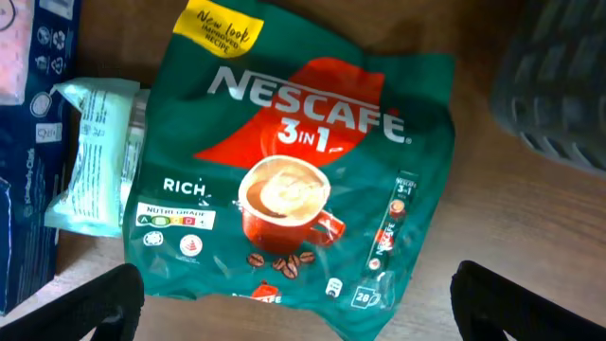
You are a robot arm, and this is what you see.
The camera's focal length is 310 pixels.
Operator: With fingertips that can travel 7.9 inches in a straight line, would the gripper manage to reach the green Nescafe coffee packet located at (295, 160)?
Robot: yes
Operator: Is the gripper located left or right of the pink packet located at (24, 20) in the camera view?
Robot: right
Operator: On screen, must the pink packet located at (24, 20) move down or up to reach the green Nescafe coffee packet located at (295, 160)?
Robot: down
